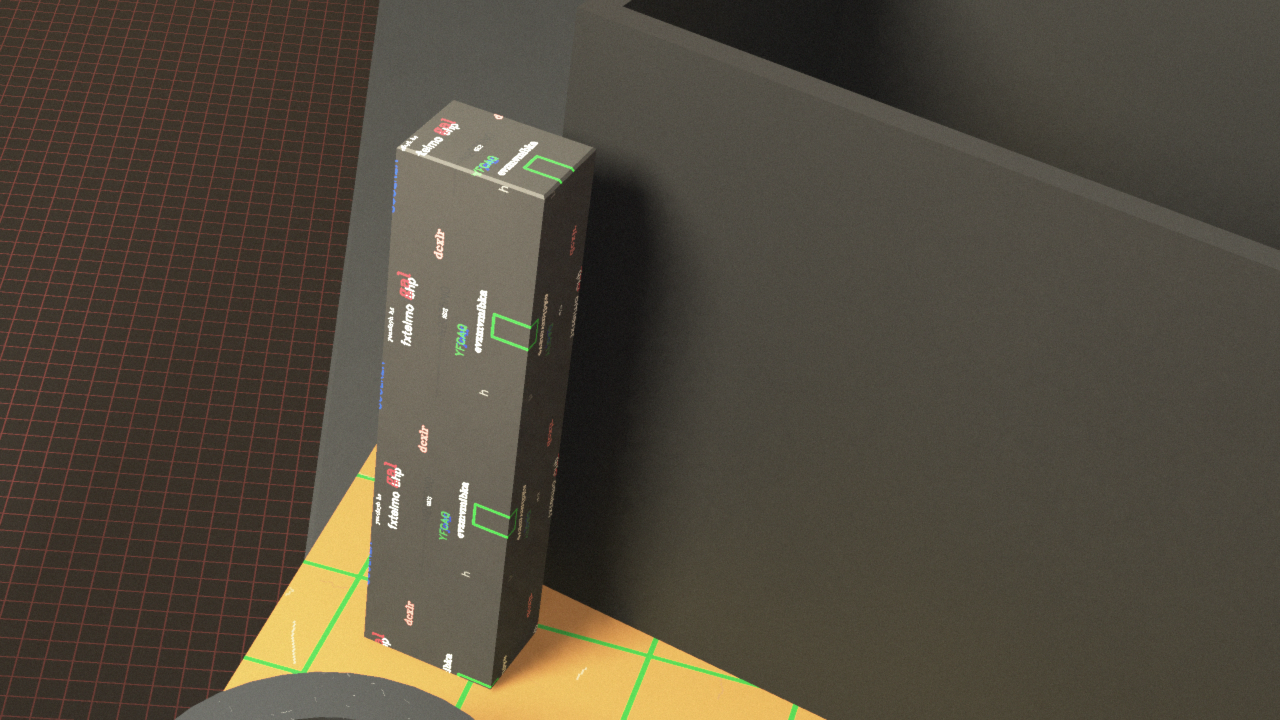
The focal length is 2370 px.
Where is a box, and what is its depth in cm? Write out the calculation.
Pixel: (473, 386)
Opposite edges: (381, 383), (564, 406)
Size in pixels = √((564 − 381)² + (406 − 383)²) = 184 px
Real size ≈ 5.7 cm
Depth = focal length × real size / size in pixels = 2370 × 5.7 / 184 = 73.4 cm
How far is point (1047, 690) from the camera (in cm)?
73.2
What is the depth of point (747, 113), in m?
0.69
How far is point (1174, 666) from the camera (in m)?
0.70
